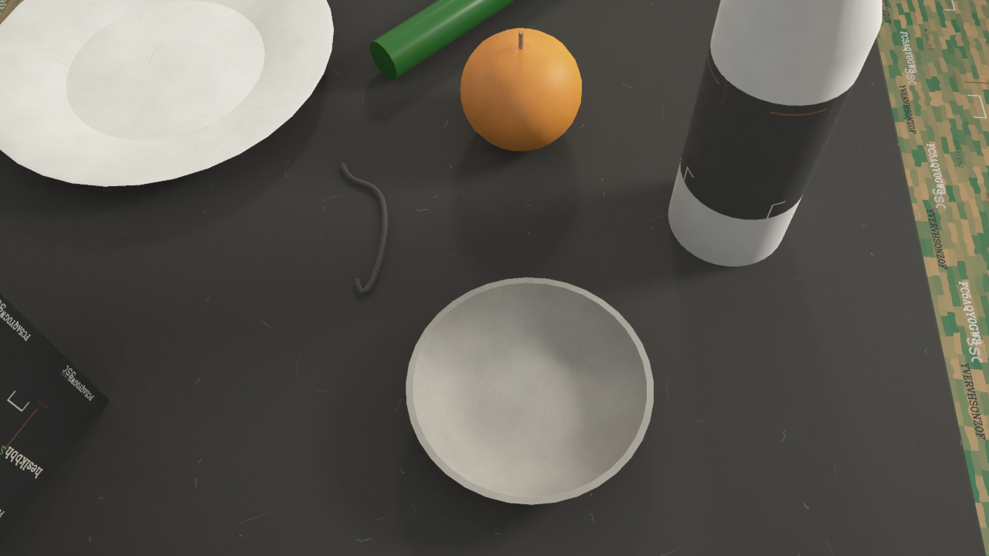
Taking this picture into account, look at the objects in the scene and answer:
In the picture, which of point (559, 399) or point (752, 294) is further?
point (752, 294)

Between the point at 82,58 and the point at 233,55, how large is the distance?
0.093 m

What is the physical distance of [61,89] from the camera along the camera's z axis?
0.493m

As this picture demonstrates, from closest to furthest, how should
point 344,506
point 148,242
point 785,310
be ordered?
point 344,506
point 785,310
point 148,242

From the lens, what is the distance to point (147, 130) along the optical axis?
0.476 meters

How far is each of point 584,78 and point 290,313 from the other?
0.221 m

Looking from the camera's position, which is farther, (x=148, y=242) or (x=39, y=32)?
(x=39, y=32)

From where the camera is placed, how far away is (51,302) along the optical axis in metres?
0.421

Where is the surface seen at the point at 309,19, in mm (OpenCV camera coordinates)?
(-112, -157, 506)

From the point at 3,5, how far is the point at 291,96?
1795 millimetres

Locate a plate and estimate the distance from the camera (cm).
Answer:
(152, 83), 49.6 cm

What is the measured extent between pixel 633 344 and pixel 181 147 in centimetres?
27.0

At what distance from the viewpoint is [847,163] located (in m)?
0.455

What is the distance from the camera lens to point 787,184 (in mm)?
368

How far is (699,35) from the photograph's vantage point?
20.12 inches

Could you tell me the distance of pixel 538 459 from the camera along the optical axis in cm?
36.6

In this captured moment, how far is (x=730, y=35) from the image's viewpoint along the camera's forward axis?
319 mm

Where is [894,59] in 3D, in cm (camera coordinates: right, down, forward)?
(82.3, -45.1, 171.7)
